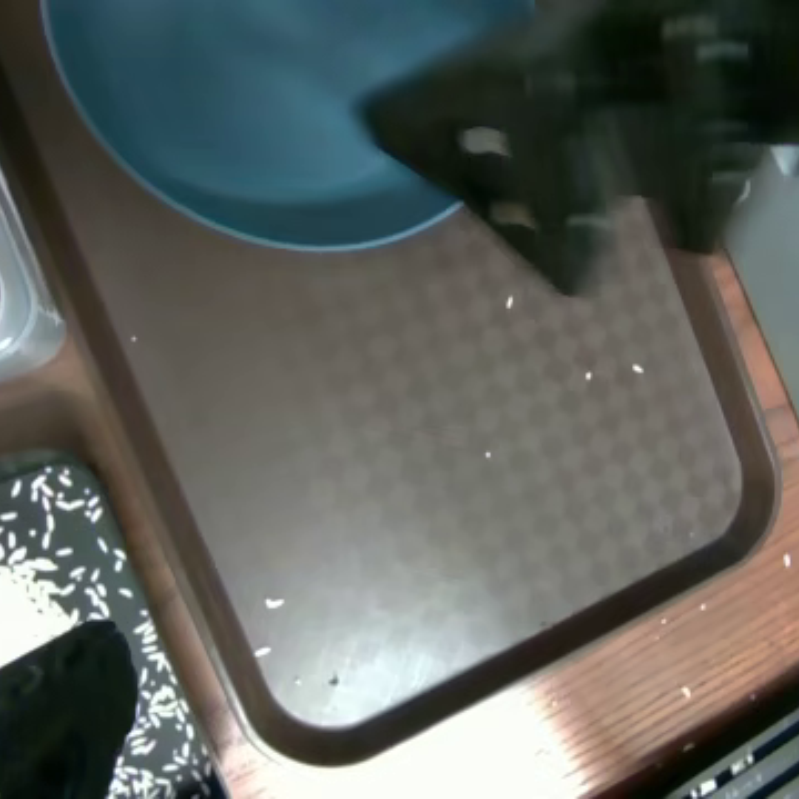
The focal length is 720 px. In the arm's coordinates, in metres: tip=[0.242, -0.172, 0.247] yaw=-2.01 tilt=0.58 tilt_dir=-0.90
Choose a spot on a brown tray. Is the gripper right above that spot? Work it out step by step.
Brown tray: at (456, 447)
Spot straight below the gripper: (314, 502)
Offset right in the picture ≈ 0.067 m
Offset up in the picture ≈ 0.026 m
Picture right, in the arm's axes = (cos(yaw), sin(yaw)) = (cos(-2.01), sin(-2.01)) = (-0.425, -0.905)
Picture up, in the arm's axes = (-sin(yaw), cos(yaw)) = (0.905, -0.425)
Move = offset right × picture right + offset up × picture up = 0.067 × (-0.425, -0.905) + 0.026 × (0.905, -0.425) = (-0.005, -0.072) m
Goal = tip + move = (0.242, -0.172) + (-0.005, -0.072) = (0.237, -0.244) m
Length of the move = √((-0.005)² + (-0.072)²) = 0.072 m
Lined up (within 0.02 m)? 0.072 ≥ 0.02, so no
